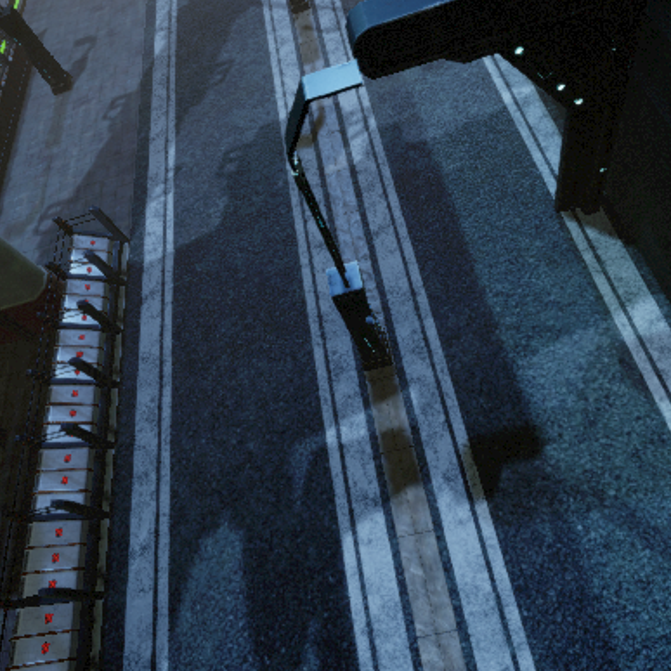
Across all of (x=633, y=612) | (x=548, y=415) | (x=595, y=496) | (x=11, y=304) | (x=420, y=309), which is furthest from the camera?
(x=11, y=304)

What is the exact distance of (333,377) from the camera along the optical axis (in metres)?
9.85

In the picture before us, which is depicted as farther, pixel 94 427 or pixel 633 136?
pixel 94 427

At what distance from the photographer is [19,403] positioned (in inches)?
447

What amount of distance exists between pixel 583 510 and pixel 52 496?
8291 mm

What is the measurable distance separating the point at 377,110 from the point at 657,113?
6862 mm

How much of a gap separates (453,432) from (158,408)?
5367 mm

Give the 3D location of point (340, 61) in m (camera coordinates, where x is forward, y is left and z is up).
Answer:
(13.67, -0.14, 7.08)

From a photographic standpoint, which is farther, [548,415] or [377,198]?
[377,198]

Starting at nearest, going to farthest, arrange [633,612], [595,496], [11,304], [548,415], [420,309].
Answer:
1. [633,612]
2. [595,496]
3. [548,415]
4. [420,309]
5. [11,304]

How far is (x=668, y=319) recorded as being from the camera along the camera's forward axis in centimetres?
881

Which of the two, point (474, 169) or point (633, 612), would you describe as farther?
point (474, 169)

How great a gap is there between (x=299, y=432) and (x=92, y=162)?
9721mm

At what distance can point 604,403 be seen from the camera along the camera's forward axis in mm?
8530

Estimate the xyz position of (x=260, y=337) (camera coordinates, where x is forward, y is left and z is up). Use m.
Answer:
(10.60, 1.41, 0.01)

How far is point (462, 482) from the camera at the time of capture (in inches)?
337

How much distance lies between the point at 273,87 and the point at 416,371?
28.9 ft

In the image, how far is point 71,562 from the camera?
30.1ft

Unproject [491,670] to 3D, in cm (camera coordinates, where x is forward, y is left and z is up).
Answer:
(752, -200, -423)

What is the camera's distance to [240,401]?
10.1 m

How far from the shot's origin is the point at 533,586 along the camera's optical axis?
777 centimetres

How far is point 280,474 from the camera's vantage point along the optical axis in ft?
30.6

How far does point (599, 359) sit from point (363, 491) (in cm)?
425
